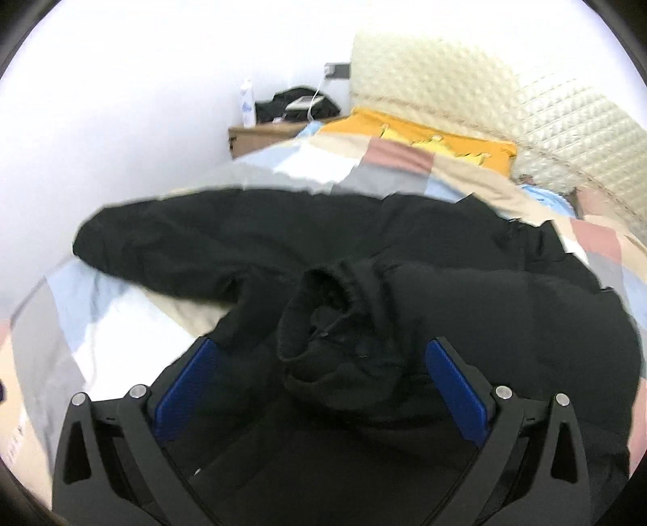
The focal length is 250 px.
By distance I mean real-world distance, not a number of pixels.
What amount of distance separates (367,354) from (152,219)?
35.0 centimetres

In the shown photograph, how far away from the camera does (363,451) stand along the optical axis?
131 mm

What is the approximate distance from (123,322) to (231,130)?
105.3cm

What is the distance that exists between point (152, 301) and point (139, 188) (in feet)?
2.80

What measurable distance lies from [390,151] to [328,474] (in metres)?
0.65

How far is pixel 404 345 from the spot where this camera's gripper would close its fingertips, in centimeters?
5.6

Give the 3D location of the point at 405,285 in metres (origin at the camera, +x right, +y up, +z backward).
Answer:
(0.060, -0.013, -0.167)

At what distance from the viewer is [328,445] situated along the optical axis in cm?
13.6

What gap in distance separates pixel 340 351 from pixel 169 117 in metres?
1.12

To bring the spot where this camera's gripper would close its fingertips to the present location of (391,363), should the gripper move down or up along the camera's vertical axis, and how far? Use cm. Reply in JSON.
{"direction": "down", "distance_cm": 2.4}

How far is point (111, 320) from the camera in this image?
0.815 feet

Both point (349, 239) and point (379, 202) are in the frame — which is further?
point (379, 202)

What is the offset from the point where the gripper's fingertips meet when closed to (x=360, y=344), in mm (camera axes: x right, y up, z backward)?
(26, -14, -27)

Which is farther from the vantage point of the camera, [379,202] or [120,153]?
[120,153]

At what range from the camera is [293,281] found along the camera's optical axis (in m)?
0.24

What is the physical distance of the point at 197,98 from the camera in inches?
32.01

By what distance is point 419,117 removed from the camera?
2.507ft

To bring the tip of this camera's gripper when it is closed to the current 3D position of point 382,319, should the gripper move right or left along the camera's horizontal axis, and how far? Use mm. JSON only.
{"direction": "right", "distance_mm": 41}

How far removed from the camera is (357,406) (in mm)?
134

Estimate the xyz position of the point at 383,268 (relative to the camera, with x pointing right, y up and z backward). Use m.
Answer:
(0.049, -0.001, -0.187)

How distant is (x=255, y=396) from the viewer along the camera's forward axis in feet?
0.55

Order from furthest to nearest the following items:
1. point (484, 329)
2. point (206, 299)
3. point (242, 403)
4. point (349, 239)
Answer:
point (349, 239) > point (206, 299) > point (242, 403) > point (484, 329)

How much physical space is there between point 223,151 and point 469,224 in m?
1.13

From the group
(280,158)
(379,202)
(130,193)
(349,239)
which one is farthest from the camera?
(130,193)

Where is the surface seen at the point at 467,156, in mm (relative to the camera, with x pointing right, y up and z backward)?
(386, 286, -519)

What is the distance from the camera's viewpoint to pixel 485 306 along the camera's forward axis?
0.450 feet

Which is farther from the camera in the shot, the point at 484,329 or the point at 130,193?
the point at 130,193
